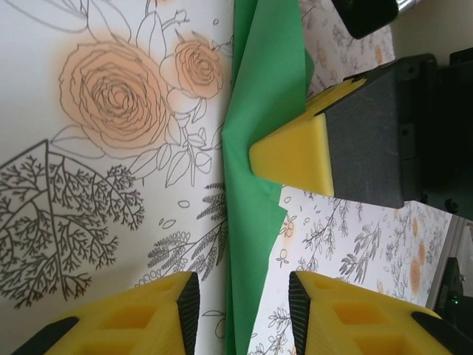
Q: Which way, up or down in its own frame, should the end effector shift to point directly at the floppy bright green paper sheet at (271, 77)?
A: up
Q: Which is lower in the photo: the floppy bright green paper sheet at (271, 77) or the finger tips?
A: the finger tips
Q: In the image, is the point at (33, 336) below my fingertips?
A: yes
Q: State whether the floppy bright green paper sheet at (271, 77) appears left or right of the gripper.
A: right
